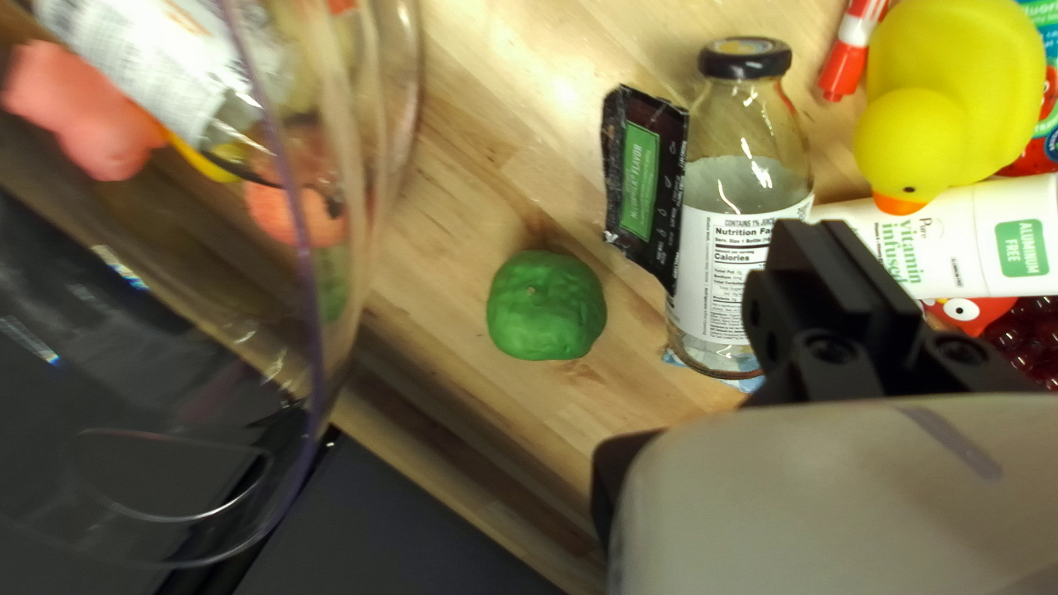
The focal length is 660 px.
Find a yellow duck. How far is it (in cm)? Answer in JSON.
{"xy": [954, 86], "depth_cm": 27.6}
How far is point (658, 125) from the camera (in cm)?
31.6
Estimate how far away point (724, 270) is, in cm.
32.5
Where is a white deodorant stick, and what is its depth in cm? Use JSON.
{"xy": [972, 248], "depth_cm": 30.4}
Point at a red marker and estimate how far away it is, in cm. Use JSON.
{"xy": [865, 11], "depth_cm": 30.1}
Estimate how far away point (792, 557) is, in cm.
6.2
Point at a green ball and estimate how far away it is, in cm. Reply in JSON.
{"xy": [545, 303], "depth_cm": 37.8}
